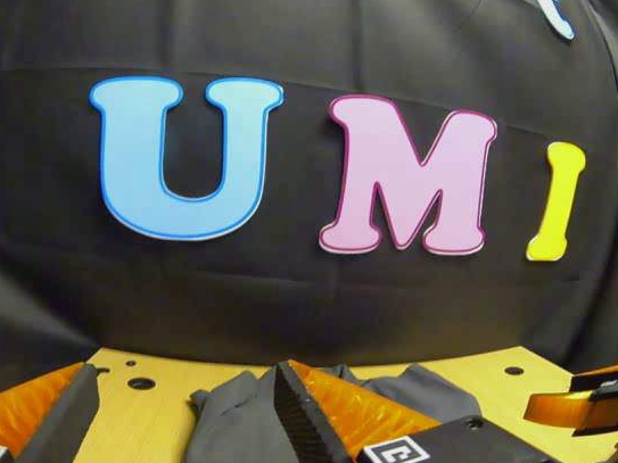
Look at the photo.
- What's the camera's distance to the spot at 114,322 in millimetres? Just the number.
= 639
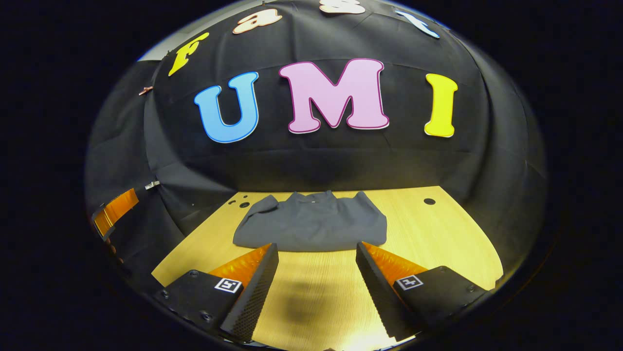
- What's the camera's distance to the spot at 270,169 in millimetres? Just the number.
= 674
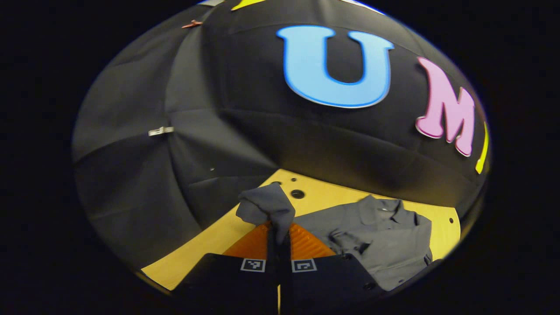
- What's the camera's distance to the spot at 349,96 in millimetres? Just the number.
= 288
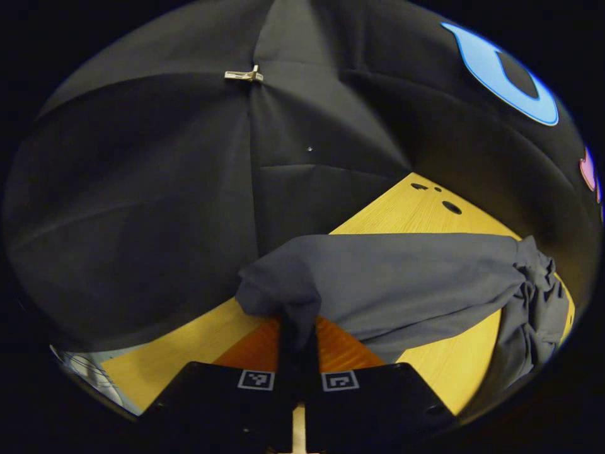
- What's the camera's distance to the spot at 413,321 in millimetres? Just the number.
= 145
